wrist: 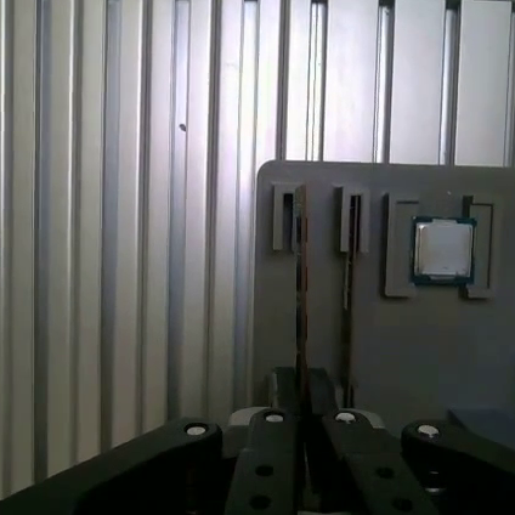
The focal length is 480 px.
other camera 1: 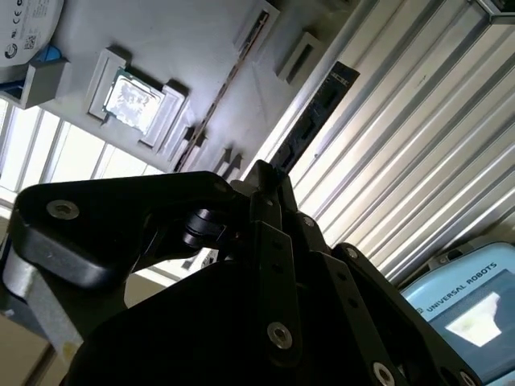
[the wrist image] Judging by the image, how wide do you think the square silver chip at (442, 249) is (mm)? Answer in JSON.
{"estimate_mm": 34}

